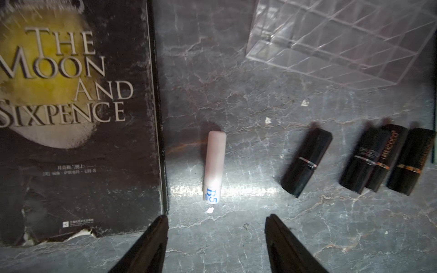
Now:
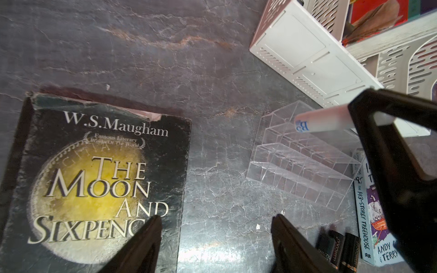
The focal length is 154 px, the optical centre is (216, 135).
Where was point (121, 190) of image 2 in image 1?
[72, 68]
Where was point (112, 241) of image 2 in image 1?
[78, 126]
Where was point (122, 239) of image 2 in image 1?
[89, 125]
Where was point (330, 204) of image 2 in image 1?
[387, 91]
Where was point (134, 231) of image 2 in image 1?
[100, 116]
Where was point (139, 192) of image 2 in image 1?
[94, 70]
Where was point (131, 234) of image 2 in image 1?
[97, 119]
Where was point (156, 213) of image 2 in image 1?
[119, 94]
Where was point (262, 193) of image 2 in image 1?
[272, 76]
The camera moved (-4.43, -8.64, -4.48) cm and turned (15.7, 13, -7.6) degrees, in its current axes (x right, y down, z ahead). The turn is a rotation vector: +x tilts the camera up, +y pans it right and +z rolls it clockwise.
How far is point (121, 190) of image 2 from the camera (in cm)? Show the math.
In image 1: (72, 68)
Lens distortion: small
Corrected for the turn = (72, 68) rotated by (-15.7, -13, 7.6) degrees = (21, 80)
Shift in y = 80 - 190 = -110 px
Pixels from centre = 80 - 135 = -55 px
Depth = (focal length × move down - pixels from centre × move ahead) / shift = (154 × (-8.64) - (-55) × (-4.48)) / (-110) = (-1330.56 - 246.4) / (-110) = -1576.96 / (-110) = 14.3 cm
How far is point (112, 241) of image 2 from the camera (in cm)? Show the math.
In image 1: (78, 126)
Lens distortion: small, but non-square pixels can throw off triangulation
Depth by eye ≈ 14.5 cm
